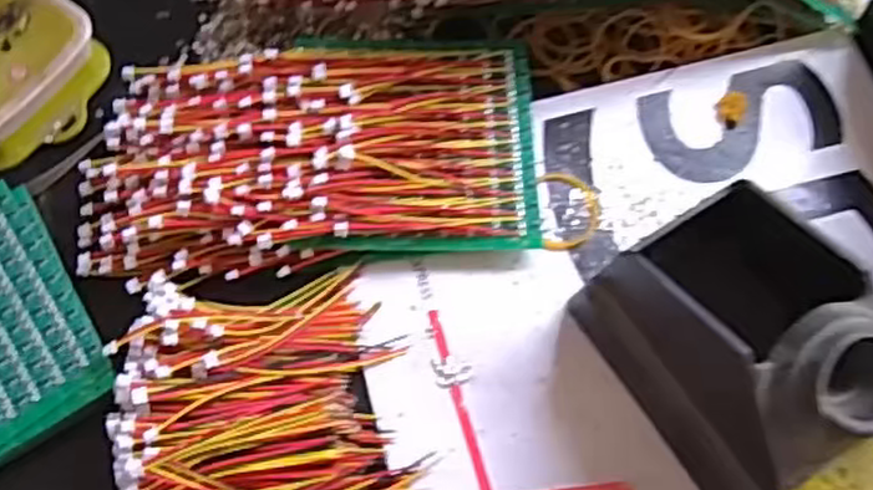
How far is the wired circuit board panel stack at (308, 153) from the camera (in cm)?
34.4
